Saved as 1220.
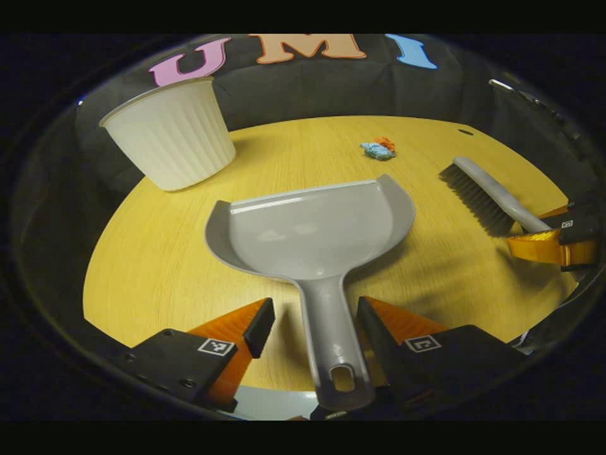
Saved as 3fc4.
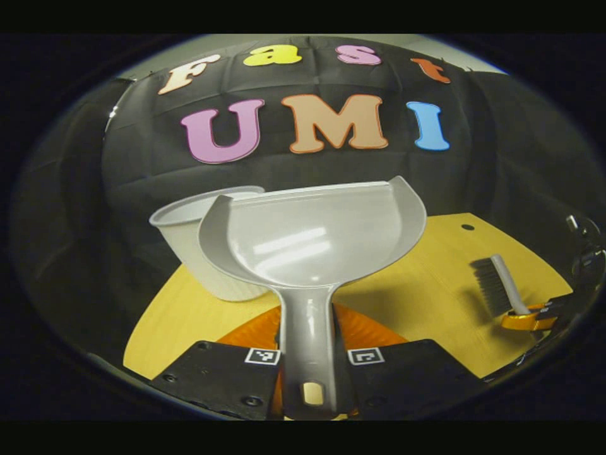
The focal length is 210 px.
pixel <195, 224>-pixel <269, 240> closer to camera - pixel <269, 240>
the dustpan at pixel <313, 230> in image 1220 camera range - 7.8 in
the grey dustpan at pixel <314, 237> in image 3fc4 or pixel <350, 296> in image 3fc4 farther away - pixel <350, 296> in image 3fc4
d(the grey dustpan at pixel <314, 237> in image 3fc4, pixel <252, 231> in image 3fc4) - 2.5 in
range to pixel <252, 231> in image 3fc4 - 7.8 in
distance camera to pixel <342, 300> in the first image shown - 4.8 in
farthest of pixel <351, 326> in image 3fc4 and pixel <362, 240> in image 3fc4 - pixel <362, 240> in image 3fc4
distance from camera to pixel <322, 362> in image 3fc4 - 3.3 in
